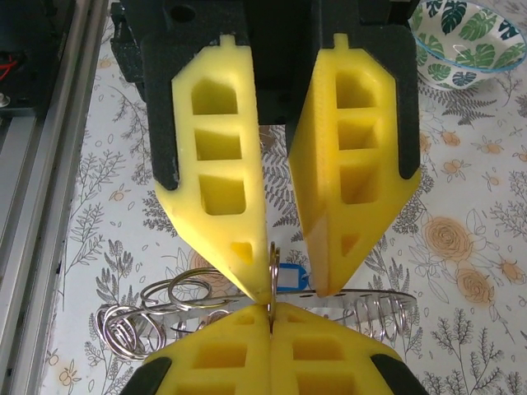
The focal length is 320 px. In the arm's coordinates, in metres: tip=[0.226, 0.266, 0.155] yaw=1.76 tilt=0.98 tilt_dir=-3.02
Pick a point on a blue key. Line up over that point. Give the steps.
Blue key: pixel (289, 279)
Spot straight below the gripper: (247, 358)
Error right in the image ≈ 0.031 m
Error up in the image ≈ 0.053 m
Image right, in the arm's axes = (cos(yaw), sin(yaw)) = (cos(1.76), sin(1.76)) = (-0.188, 0.982)
Image up, in the arm's axes = (-sin(yaw), cos(yaw)) = (-0.982, -0.188)
Move = error right * image right + error up * image up = 0.031 * (-0.188, 0.982) + 0.053 * (-0.982, -0.188) = (-0.058, 0.020) m
Target = tip + move = (0.226, 0.266) + (-0.058, 0.020) = (0.168, 0.286) m
Distance to move = sqrt((-0.058)^2 + 0.020^2) = 0.061 m
Lined up before the move (within 0.02 m)? 0.061 >= 0.02, so no
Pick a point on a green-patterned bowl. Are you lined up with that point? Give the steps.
Green-patterned bowl: pixel (465, 41)
Spot straight below the gripper: (247, 358)
Error right in the image ≈ 0.250 m
Error up in the image ≈ 0.330 m
Image right, in the arm's axes = (cos(yaw), sin(yaw)) = (cos(1.76), sin(1.76)) = (-0.188, 0.982)
Image up, in the arm's axes = (-sin(yaw), cos(yaw)) = (-0.982, -0.188)
Move = error right * image right + error up * image up = 0.250 * (-0.188, 0.982) + 0.330 * (-0.982, -0.188) = (-0.371, 0.183) m
Target = tip + move = (0.226, 0.266) + (-0.371, 0.183) = (-0.145, 0.449) m
Distance to move = sqrt((-0.371)^2 + 0.183^2) = 0.414 m
Lined up (within 0.02 m)? 0.414 >= 0.02, so no
